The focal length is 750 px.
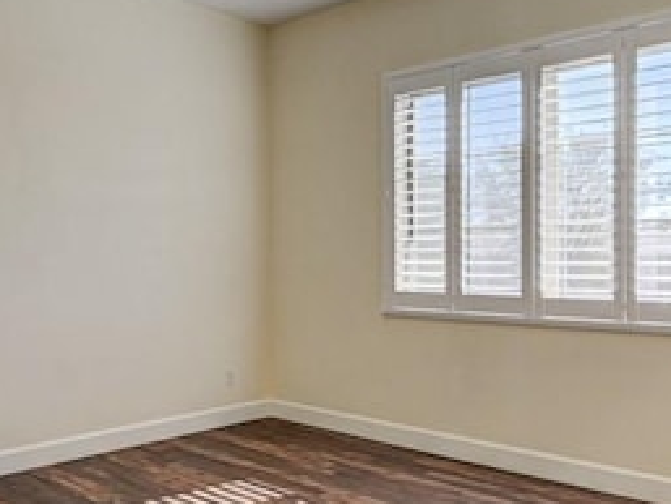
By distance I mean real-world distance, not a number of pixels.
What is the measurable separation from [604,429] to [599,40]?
208 centimetres

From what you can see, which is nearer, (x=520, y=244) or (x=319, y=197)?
(x=520, y=244)

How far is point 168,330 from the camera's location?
505cm

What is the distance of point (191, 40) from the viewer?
5246 mm

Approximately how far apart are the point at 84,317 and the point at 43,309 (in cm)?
32

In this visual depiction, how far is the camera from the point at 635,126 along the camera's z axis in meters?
4.32

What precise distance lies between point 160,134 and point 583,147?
8.35ft

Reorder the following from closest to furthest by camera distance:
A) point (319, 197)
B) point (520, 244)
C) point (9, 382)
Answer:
point (9, 382)
point (520, 244)
point (319, 197)

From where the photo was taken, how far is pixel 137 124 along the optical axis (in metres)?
4.81

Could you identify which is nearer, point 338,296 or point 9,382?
point 9,382

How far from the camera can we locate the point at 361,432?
210 inches

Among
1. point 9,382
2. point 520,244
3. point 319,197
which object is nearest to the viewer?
point 9,382

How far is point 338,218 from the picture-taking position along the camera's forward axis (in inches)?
217

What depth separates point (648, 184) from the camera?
427cm

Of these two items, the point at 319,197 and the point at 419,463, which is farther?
the point at 319,197

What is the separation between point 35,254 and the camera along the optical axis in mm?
4148

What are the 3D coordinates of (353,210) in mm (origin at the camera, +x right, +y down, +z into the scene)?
(76, -291, 5415)

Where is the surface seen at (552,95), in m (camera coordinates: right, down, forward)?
(1.14, -0.87, 4.61)

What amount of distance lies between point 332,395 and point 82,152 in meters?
2.49

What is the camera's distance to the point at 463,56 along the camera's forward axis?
4914 mm

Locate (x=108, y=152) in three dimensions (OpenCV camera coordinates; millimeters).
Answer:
(-1466, -641, 4607)

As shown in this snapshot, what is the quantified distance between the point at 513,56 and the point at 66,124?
8.73 ft

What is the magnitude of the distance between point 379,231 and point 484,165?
81cm
